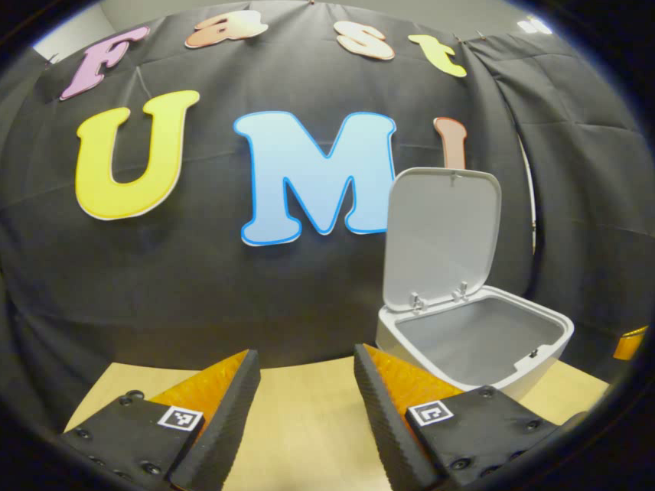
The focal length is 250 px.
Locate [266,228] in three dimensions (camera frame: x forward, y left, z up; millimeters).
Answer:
(486, 124, 40)

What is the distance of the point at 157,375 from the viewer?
420 millimetres

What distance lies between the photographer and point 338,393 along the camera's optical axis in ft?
1.45

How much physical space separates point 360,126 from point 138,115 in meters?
0.53

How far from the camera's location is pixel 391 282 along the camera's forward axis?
28.6 centimetres

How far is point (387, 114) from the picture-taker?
53.6cm

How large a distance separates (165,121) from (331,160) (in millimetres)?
387

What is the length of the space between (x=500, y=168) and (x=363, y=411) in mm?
939

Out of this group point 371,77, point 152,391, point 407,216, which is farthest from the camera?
point 371,77

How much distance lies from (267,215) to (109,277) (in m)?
0.41

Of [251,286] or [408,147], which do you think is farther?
[408,147]

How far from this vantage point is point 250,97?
17.00 inches

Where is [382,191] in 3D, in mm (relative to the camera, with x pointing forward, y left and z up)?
(542, -128, 140)

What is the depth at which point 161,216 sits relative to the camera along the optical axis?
1.364ft

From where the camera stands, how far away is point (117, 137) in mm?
347

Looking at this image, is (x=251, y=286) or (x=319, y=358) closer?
(x=251, y=286)

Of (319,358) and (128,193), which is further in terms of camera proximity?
(319,358)

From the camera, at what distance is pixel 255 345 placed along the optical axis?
0.52 metres

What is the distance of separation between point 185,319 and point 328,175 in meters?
0.48

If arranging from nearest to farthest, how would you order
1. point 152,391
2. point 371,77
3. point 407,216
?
point 407,216 < point 152,391 < point 371,77

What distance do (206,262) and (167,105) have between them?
42.1 centimetres

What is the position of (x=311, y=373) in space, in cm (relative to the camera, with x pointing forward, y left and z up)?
(51.4, 3.2, -34.9)

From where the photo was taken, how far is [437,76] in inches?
22.43
